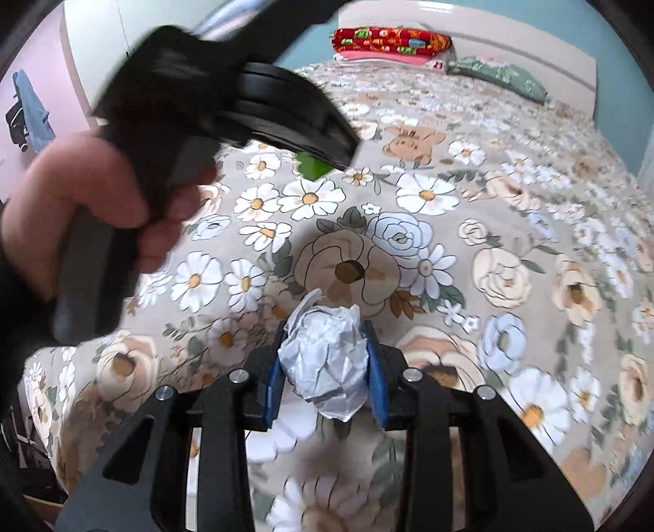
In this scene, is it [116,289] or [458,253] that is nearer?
[116,289]

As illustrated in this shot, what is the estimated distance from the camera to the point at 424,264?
0.210m

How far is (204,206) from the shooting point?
0.989 feet

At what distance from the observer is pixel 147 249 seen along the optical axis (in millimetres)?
88

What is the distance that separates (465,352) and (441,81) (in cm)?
105.6

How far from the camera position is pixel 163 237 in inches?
3.62

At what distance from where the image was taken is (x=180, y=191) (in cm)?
8.8

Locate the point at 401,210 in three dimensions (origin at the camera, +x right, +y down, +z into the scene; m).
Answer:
(0.083, -0.062, 0.255)

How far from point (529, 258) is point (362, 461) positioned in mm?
236

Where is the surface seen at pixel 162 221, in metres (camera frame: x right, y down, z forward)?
(-0.069, -0.020, 0.090)

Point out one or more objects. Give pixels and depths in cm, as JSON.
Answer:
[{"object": "green brick", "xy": [312, 165], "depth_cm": 17.2}, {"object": "crumpled white paper ball", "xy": [327, 359], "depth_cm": 9.0}]

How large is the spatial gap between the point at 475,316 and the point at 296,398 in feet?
0.489

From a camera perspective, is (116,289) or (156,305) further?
(156,305)

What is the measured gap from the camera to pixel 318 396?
8.8 cm

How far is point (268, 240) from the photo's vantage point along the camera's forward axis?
245 mm

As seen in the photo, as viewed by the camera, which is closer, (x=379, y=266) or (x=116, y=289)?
(x=116, y=289)

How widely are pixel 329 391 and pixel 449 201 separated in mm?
251

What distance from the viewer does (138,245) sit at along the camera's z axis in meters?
0.085
